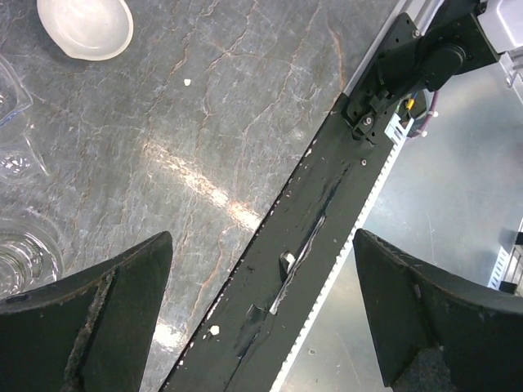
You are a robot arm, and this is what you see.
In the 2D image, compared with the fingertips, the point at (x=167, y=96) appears higher.
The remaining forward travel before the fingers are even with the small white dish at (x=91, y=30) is 7.4 inches.
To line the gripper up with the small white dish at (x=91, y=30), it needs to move 5.5 inches to the left.
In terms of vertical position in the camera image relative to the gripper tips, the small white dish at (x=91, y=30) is further up.
